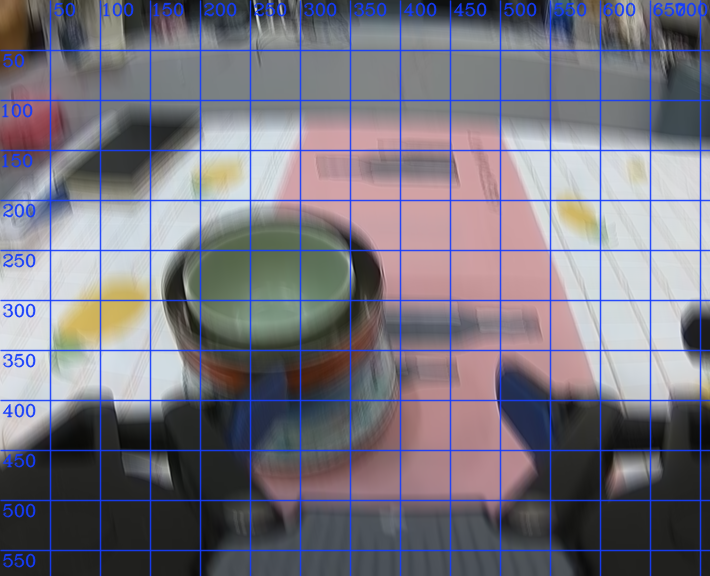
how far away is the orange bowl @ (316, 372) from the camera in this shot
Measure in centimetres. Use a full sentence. The orange bowl @ (316, 372) lies at roughly 23.8 cm from the camera.
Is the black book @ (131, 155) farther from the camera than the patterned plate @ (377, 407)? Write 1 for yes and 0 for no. 1
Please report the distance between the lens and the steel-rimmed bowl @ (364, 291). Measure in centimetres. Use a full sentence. The distance between the lens and the steel-rimmed bowl @ (364, 291) is 26.6 cm.
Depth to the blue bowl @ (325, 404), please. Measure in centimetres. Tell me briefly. The blue bowl @ (325, 404) sits 26.2 cm from the camera.
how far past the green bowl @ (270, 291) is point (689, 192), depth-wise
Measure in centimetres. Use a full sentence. From the camera, point (689, 192) is more distant than the green bowl @ (270, 291) by 25.9 cm.
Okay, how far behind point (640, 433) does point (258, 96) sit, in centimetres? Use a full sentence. Along the depth axis, point (258, 96) lies beyond point (640, 433) by 156.8 cm.
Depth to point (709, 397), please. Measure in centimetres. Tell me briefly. Point (709, 397) appears at a camera distance of 31.9 cm.
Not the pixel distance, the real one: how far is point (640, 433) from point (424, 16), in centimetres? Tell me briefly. Point (640, 433) and point (424, 16) are 193.8 cm apart.
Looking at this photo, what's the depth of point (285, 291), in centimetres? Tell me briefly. In camera coordinates, point (285, 291) has a depth of 30.1 cm.
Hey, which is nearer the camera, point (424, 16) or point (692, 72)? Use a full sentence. Of point (692, 72) and point (424, 16), the one nearer the lens is point (692, 72).
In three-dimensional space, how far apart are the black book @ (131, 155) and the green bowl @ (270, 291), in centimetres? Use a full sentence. In the real scene, the black book @ (131, 155) and the green bowl @ (270, 291) are separated by 42.4 cm, point to point.
